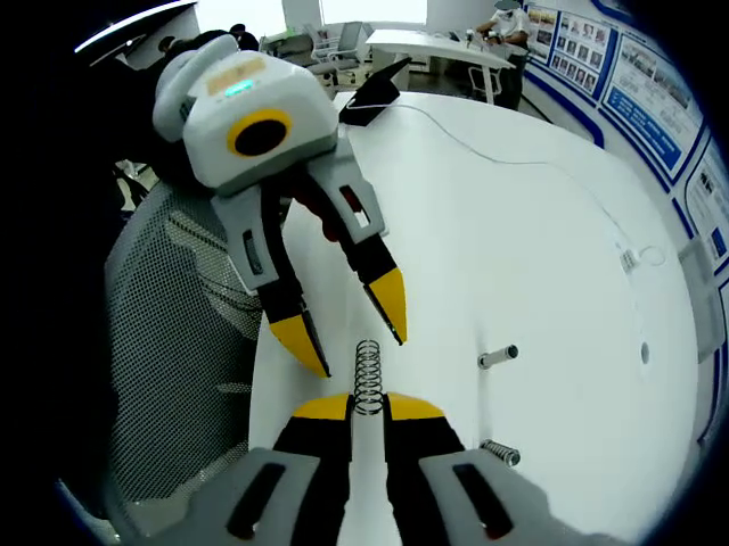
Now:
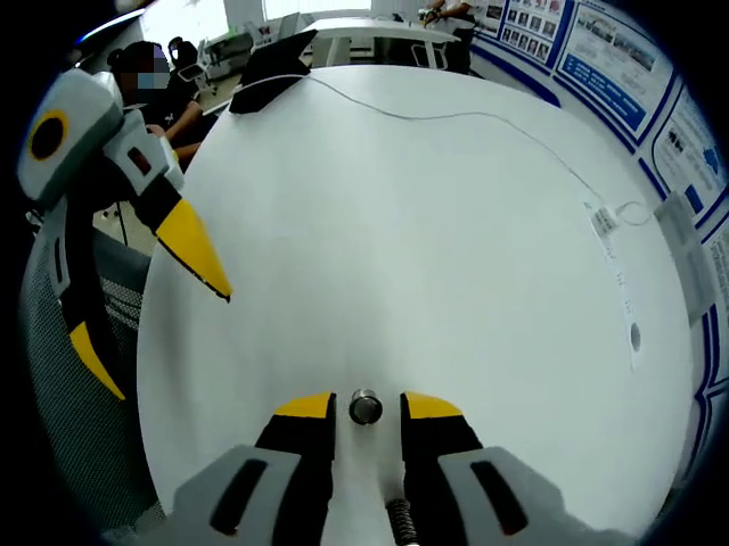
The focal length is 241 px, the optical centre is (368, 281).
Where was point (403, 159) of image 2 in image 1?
[495, 199]
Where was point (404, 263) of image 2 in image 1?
[500, 276]
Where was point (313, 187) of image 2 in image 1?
[436, 210]
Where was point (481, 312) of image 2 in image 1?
[543, 314]
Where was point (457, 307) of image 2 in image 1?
[529, 309]
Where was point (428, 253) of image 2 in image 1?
[514, 271]
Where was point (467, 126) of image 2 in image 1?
[535, 174]
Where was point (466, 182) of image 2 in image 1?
[536, 223]
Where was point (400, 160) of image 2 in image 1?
[493, 200]
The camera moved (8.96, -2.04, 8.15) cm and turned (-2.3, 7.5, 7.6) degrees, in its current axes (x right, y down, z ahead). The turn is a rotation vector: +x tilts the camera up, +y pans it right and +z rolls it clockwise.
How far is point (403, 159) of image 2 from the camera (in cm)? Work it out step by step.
In image 1: (495, 199)
Lens distortion: too large to triangulate
Depth ≈ 24.0 cm
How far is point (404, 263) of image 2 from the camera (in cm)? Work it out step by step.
In image 1: (500, 276)
Lens distortion: too large to triangulate
Depth ≈ 18.9 cm
